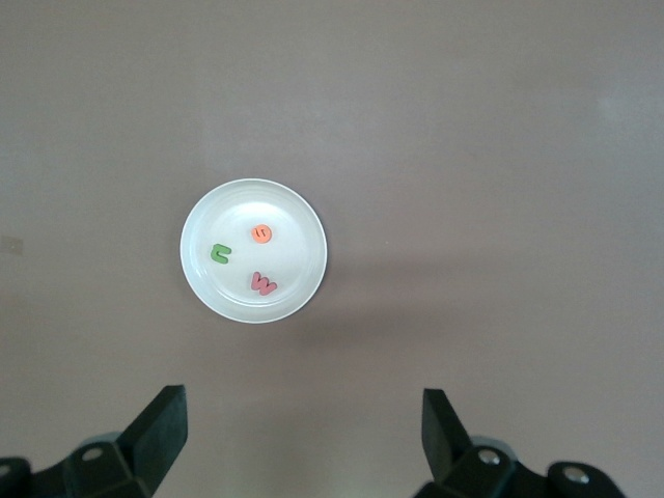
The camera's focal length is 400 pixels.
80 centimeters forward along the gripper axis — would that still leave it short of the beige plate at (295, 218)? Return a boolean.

false

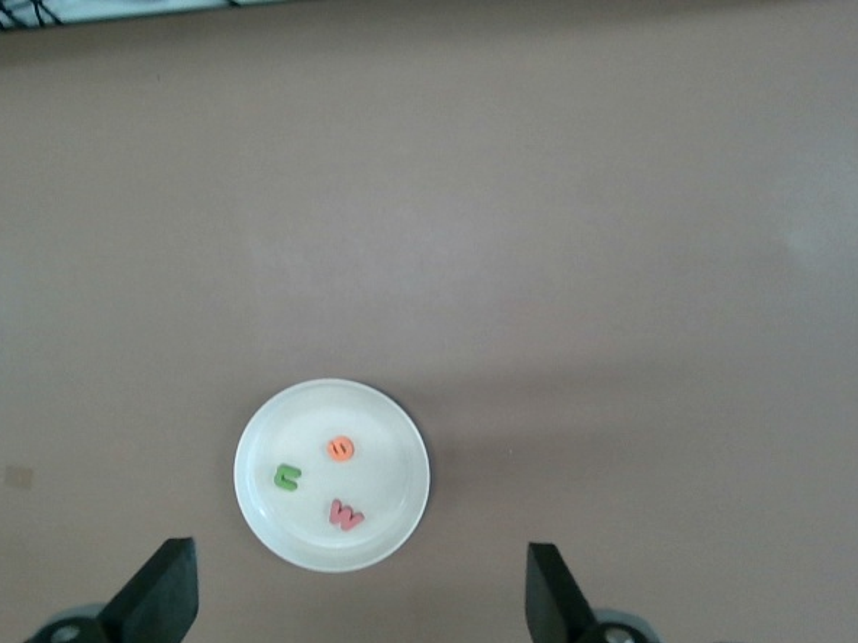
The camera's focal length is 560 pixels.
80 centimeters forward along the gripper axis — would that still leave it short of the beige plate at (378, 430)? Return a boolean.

false

